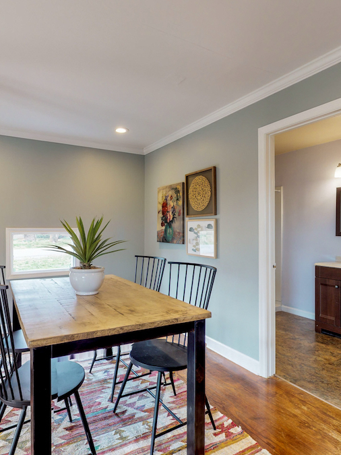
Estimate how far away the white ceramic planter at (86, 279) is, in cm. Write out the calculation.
Opposite edges: (69, 277), (104, 277)
Actual size: about 22.2 cm
Size in the image = 104 - 69 = 35 px
Focal length: about 310 px
Distance from the camera = focal length * actual size / size in the image = 310 * 22.2 / 35 = 196.6 cm
